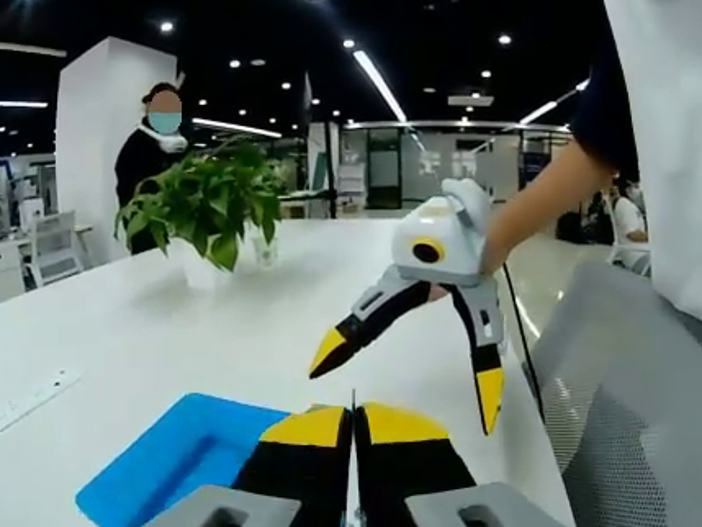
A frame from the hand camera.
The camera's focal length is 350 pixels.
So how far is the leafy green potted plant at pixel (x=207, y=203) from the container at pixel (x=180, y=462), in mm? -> 517 millimeters
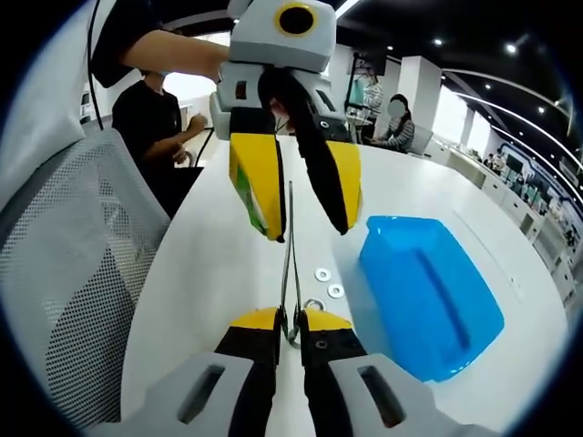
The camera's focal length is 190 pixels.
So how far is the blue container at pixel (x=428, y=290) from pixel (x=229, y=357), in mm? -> 215 millimeters
